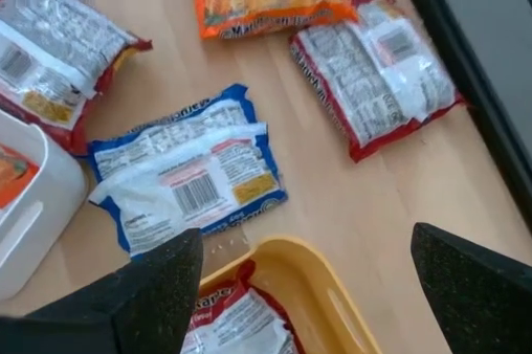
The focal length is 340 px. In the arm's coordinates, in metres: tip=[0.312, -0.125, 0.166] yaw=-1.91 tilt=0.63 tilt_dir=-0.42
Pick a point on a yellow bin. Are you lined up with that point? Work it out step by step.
Yellow bin: pixel (293, 275)
Going straight down, the gripper lands at: (275, 267)
Gap right in the picture ~ 0.015 m
Gap up in the picture ~ -0.006 m
Picture right, in the arm's axes = (cos(yaw), sin(yaw)) = (cos(-1.91), sin(-1.91)) = (-0.333, -0.943)
Picture up, in the arm's axes = (-sin(yaw), cos(yaw)) = (0.943, -0.333)
Move = gap right * picture right + gap up * picture up = 0.015 * (-0.333, -0.943) + (-0.006) * (0.943, -0.333) = (-0.011, -0.012) m
Target = tip + move = (0.312, -0.125) + (-0.011, -0.012) = (0.301, -0.137) m
Length of the move = sqrt((-0.011)**2 + (-0.012)**2) = 0.016 m
Lined up (within 0.02 m)? 0.016 < 0.02, so yes
